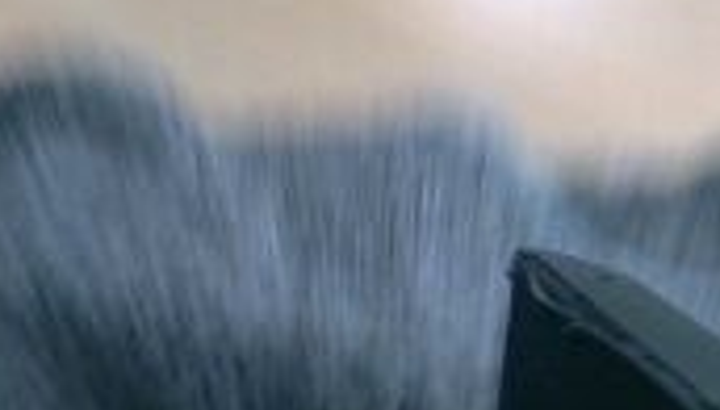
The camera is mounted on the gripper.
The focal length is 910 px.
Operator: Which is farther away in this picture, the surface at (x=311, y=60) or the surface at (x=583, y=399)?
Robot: the surface at (x=311, y=60)
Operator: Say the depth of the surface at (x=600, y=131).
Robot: 218 mm
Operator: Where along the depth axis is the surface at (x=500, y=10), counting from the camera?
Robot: 246 mm
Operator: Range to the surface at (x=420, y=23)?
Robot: 238 mm
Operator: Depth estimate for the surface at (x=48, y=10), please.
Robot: 223 mm
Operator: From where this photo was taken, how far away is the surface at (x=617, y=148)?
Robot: 215 mm
